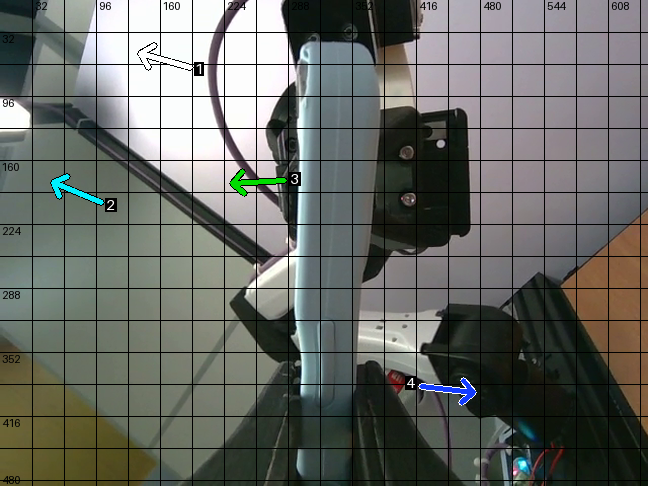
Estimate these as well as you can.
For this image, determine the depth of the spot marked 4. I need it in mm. 362 mm
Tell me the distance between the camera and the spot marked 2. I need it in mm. 1036 mm
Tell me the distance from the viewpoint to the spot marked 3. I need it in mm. 769 mm
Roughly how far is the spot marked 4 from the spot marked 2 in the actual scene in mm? 1126 mm
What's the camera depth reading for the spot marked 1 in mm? 731 mm
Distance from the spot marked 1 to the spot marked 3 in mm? 290 mm
